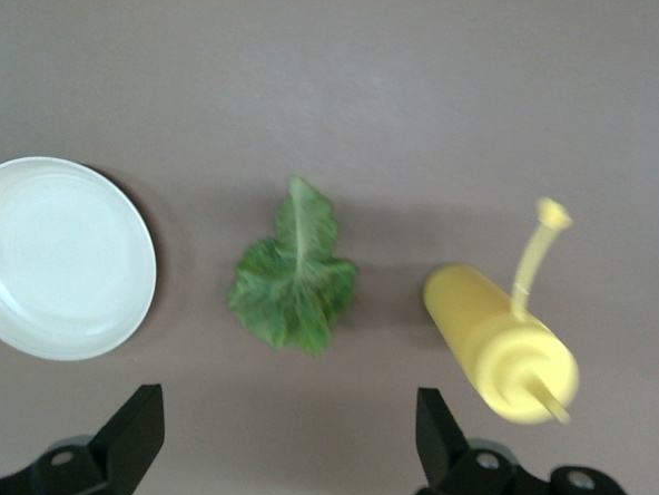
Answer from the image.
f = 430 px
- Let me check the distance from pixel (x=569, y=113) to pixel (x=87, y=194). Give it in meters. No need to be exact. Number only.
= 0.45
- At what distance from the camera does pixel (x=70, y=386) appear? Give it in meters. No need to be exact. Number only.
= 0.46
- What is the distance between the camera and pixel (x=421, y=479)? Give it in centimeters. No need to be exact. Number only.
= 48
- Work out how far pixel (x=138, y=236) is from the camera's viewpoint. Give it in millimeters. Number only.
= 408
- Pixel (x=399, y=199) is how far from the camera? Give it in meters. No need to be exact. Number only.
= 0.41
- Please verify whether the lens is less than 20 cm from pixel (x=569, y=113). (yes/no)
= no
